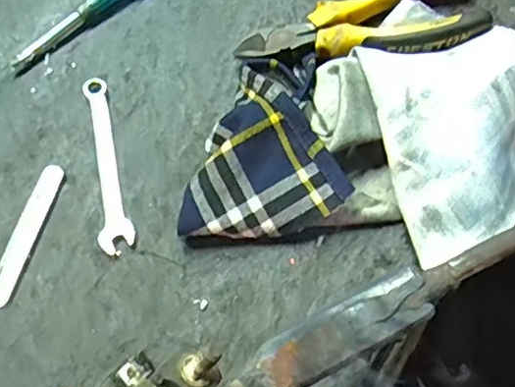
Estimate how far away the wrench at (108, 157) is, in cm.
33.8
